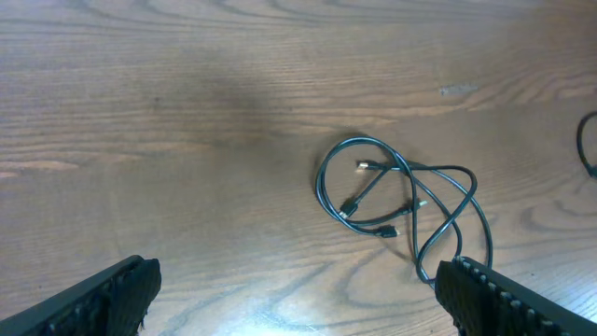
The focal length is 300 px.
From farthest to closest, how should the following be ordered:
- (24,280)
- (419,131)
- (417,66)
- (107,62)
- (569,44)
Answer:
(569,44)
(417,66)
(419,131)
(107,62)
(24,280)

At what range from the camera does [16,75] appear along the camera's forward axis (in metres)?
0.387

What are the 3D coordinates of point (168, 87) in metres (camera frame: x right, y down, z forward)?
(-0.187, -0.115, 0.426)

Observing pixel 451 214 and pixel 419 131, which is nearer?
pixel 451 214

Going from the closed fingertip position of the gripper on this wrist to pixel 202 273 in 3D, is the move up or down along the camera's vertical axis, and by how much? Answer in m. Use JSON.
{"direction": "down", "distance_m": 0.091}

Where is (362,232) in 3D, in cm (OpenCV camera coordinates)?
(8.5, 8.8, 41.5)

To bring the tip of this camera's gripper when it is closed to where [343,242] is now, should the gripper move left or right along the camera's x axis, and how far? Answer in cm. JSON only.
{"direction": "right", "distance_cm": 5.9}

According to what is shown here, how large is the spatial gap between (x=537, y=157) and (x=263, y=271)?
1.682ft

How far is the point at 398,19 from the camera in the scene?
565mm

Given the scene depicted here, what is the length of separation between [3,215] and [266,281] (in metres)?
0.306

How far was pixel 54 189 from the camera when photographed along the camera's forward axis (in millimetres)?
355

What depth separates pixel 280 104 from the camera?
455mm

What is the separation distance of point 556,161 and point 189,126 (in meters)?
0.624

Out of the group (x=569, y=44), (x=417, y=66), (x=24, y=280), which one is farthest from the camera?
(x=569, y=44)

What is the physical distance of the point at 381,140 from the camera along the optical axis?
47.2 centimetres

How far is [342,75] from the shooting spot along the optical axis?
0.496m

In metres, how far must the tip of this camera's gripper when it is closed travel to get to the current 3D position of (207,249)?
0.304

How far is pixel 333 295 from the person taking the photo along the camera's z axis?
1.262ft

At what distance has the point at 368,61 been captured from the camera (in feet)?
1.699

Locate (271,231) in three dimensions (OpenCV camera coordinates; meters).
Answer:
(-0.037, 0.081, 0.394)

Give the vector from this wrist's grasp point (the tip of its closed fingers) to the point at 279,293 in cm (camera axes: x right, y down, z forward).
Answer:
(-2.5, 12.0, 27.7)

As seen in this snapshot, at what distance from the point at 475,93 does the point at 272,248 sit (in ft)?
1.491

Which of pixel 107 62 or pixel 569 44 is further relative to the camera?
pixel 569 44

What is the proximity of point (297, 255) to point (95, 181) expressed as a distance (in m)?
0.265

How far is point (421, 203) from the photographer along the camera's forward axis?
0.450 metres

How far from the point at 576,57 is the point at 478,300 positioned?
2.734ft

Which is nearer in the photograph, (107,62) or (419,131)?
(107,62)
